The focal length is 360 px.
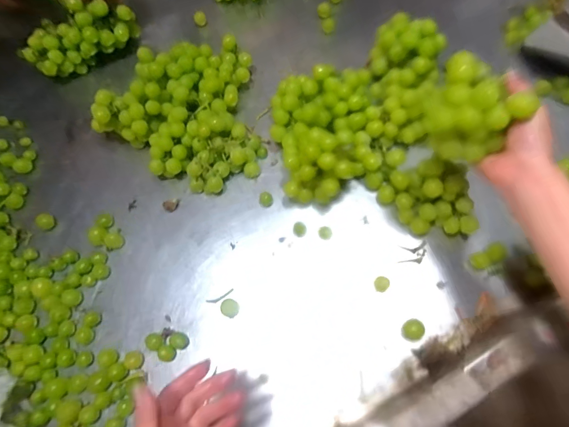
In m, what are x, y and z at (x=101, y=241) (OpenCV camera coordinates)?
(-0.288, 0.044, 0.573)

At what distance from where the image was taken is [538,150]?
0.324m

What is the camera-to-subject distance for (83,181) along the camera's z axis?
1.990 feet

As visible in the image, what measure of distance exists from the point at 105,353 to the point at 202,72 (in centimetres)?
46.4

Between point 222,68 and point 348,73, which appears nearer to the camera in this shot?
point 348,73

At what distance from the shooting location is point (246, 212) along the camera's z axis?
575 millimetres

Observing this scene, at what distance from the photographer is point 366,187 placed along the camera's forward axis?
1.818 ft

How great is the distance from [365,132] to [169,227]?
34.7 centimetres

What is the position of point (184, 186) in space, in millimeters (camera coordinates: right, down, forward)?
(-169, -46, 606)

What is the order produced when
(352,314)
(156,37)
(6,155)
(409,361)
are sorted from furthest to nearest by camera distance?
(156,37) > (6,155) > (352,314) > (409,361)

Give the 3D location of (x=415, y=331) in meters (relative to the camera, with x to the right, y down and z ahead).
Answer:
(0.170, 0.152, 0.464)

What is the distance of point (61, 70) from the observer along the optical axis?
681mm

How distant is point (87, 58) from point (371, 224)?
61.5cm

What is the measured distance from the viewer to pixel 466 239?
507mm

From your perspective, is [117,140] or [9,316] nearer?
[9,316]

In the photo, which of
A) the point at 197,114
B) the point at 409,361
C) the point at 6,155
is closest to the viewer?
the point at 409,361

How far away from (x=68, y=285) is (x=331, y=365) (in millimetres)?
407

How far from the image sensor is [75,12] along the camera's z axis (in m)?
0.635

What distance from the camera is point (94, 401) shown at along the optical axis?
503 mm

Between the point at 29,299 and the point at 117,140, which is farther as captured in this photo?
the point at 117,140

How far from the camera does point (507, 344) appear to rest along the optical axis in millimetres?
397

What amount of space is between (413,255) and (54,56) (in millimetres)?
719

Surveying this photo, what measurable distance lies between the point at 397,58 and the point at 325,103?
0.139 m
